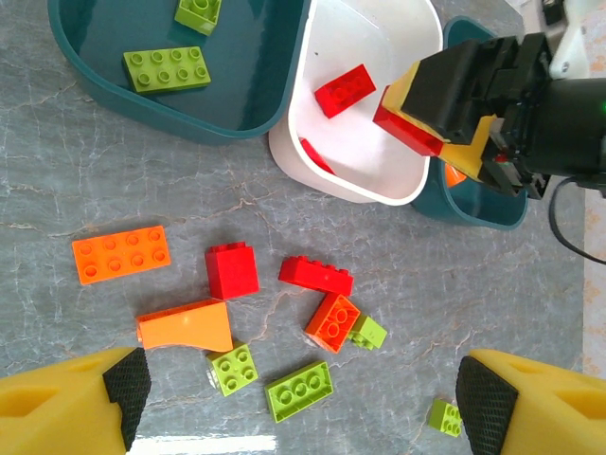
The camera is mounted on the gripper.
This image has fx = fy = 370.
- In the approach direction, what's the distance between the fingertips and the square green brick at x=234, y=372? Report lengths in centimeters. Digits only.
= 15.1
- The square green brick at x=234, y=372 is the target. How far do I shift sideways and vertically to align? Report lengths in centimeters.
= 5.6 left, 16.4 down
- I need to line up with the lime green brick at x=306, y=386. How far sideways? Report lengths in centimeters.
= 0.3 right
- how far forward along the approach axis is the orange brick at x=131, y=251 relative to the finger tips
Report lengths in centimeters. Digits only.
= 17.2
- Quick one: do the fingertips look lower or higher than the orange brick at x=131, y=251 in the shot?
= lower
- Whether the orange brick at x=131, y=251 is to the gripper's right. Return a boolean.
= false
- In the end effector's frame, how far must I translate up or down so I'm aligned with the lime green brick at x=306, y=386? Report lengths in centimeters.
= 20.8 down
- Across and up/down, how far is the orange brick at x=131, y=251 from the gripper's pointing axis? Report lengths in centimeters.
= 13.0 left, 6.5 down
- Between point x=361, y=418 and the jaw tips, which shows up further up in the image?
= the jaw tips
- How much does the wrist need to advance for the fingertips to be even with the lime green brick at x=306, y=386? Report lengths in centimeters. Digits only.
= 17.5
